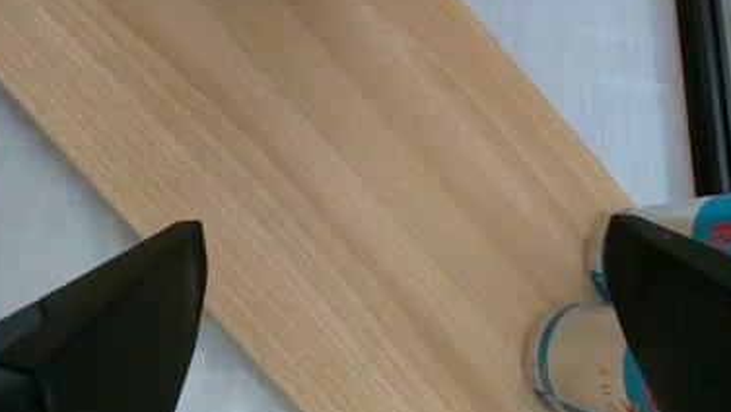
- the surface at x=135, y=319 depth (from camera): 7.9cm
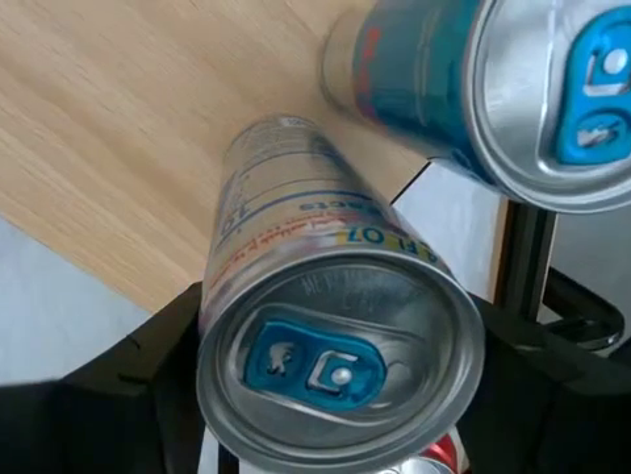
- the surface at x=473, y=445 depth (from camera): 8.2cm
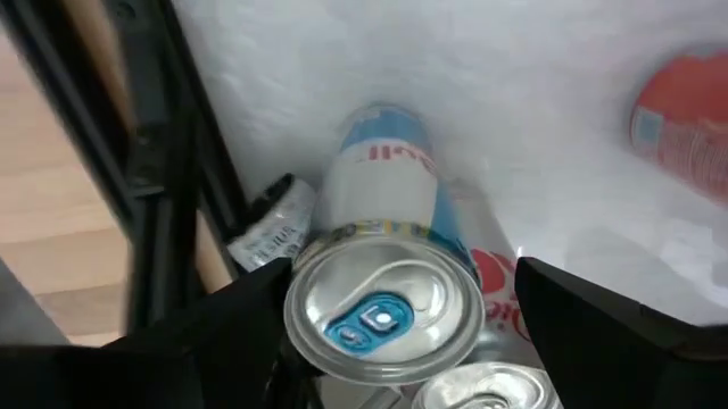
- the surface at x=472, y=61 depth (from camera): 18.9cm
